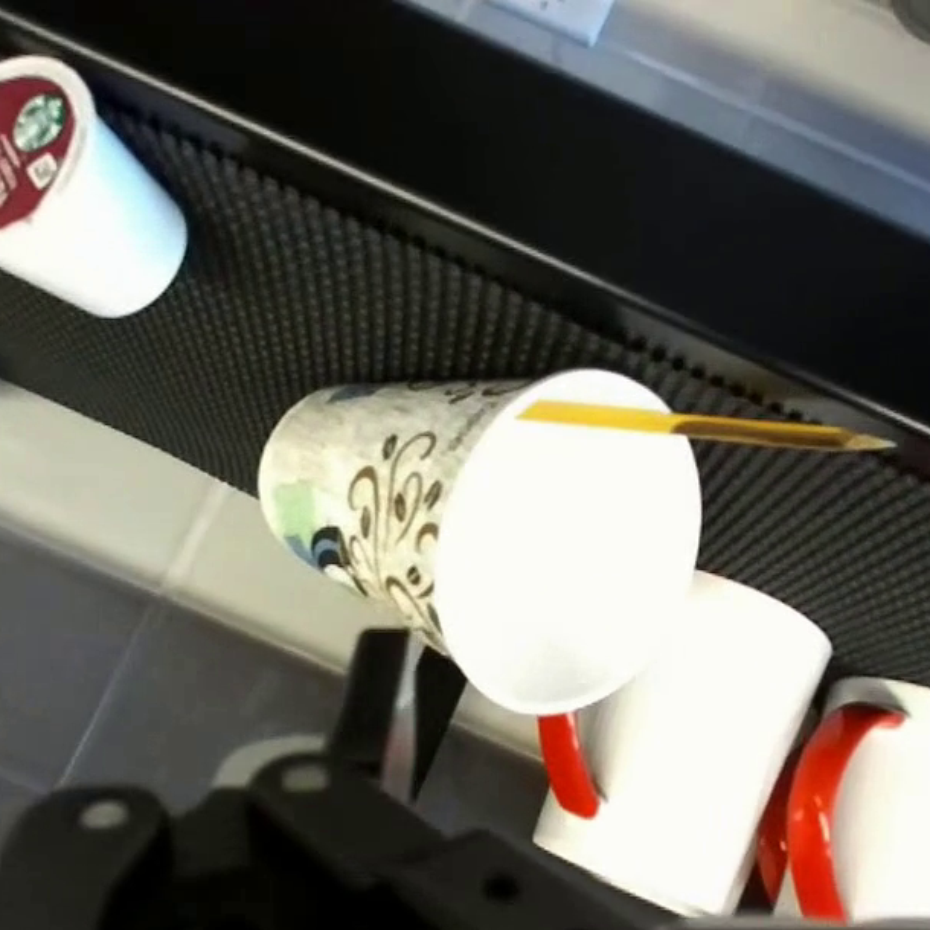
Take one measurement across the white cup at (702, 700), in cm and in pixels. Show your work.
Real size ≈ 12.3 cm
Endpoints: (625, 891), (748, 589)
Size in the image = √((748 - 625)² + (891 - 589)²) = 326 px
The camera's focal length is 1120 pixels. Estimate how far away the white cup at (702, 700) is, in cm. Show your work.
Depth = focal length · real size / size in the image = 1120 · 12.3 / 326 = 42.3 cm
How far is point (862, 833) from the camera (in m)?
0.425
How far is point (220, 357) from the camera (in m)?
0.396
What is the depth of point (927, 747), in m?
0.418
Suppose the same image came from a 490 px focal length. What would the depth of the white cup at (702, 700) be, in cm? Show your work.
Depth = focal length · real size / size in the image = 490 · 12.3 / 326 = 18.5 cm
